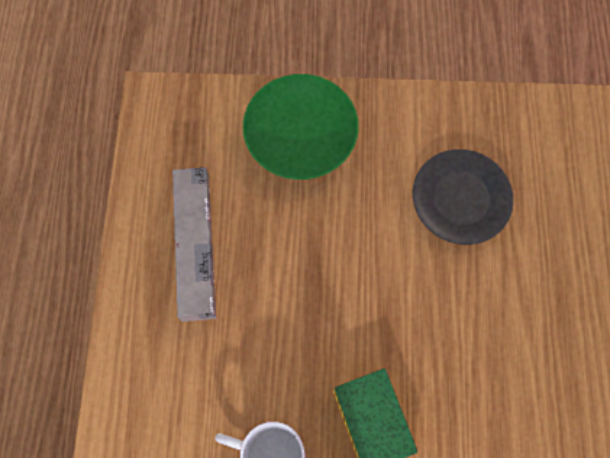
<question>What's the depth to the box at (193, 245), in cm? Roughly is fine. Leave out the unit.</question>
<answer>106</answer>
<question>Is the sponge at (374, 421) or the bowl at (300, 126) the nearer one?</question>
<answer>sponge</answer>
<question>Tell me the distance from the viewpoint to the plate at (462, 196). (in cm) Roughly is fine. Leave out the unit.</question>
<answer>111</answer>
